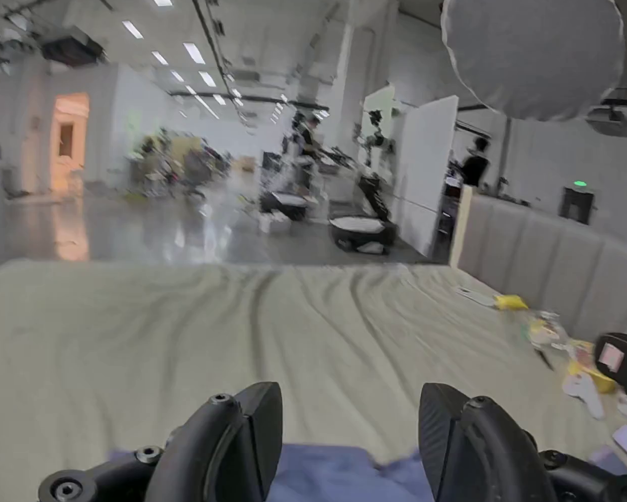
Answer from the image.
(1) Is pixel [369, 165] set back farther from the camera than pixel [493, 59]? (Y/N)
Solution: Y
(2) What's the distance to pixel [522, 128] from the camera position? [meters] Just the number.
Solution: 6.02
(3) Tell me the distance between the camera and pixel [574, 268]. [meters] Just the number.
Solution: 0.63
(4) How much distance lies between pixel [574, 268] and pixel [557, 152], point to point? [meters] Just the number.
Solution: 7.92
(5) Say the depth of pixel [557, 152]. [meters] Just the number.
Solution: 5.46
(6) Could you estimate how far pixel [174, 80] is from the camera? [meters] Just the number.
Solution: 6.18
